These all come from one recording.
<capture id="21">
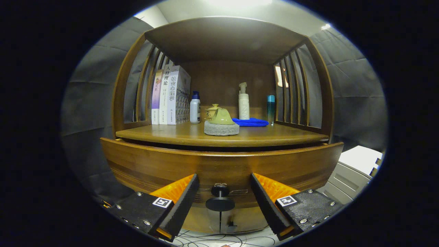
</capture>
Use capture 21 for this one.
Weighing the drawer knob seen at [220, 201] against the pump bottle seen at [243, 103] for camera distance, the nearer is the drawer knob.
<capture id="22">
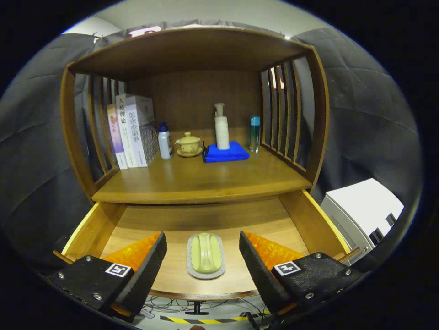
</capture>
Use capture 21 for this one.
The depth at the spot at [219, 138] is 7.9 inches.
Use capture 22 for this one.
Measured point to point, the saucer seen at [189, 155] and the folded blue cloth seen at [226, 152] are 4.8 inches apart.
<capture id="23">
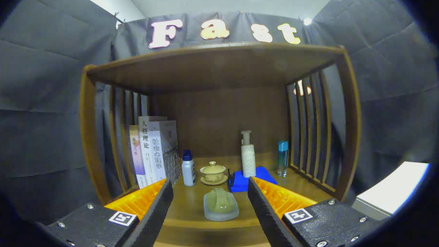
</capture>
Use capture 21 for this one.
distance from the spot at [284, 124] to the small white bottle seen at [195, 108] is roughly 14.7 inches
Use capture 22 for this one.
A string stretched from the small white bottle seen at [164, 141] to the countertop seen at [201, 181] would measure 8.5 inches.
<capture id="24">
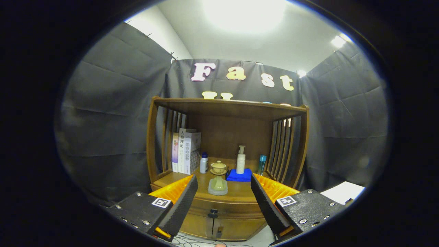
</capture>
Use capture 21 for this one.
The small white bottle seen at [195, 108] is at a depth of 16.1 inches.
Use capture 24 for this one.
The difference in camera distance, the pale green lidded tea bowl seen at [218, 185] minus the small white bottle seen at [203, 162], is -6.9 inches.
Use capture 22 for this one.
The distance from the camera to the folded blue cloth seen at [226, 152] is 18.7 inches.
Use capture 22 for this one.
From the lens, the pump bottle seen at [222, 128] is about 19.9 inches away.
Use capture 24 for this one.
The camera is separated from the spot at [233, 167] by 26.1 inches.
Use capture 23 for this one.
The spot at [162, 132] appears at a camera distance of 17.1 inches.
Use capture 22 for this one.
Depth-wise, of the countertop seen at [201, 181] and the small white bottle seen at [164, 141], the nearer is the countertop.
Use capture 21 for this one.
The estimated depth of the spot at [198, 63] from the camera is 19.5 inches.
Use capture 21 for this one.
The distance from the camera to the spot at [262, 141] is 7.4 inches.
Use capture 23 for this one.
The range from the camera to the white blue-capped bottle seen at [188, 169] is 18.4 inches.
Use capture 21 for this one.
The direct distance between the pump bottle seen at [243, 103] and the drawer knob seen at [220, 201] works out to 16.3 inches.
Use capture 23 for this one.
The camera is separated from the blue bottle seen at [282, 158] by 19.8 inches.
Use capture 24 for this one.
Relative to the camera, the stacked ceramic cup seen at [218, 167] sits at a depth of 21.5 inches.
